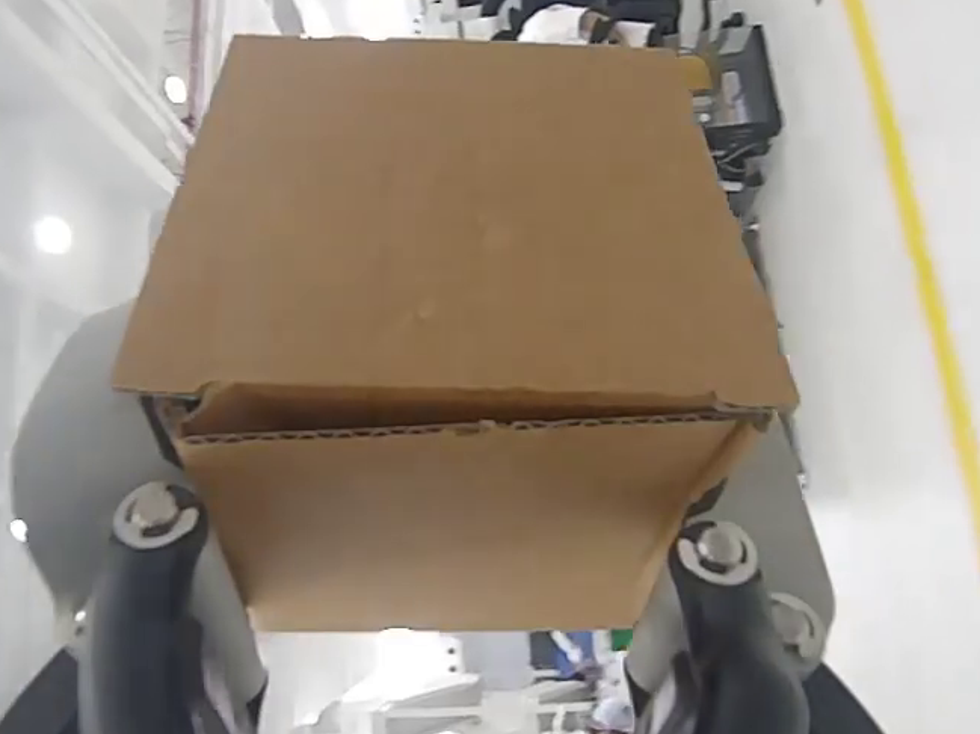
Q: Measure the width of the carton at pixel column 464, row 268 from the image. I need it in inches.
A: 3.3 in
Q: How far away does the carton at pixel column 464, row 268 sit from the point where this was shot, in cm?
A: 9.7 cm
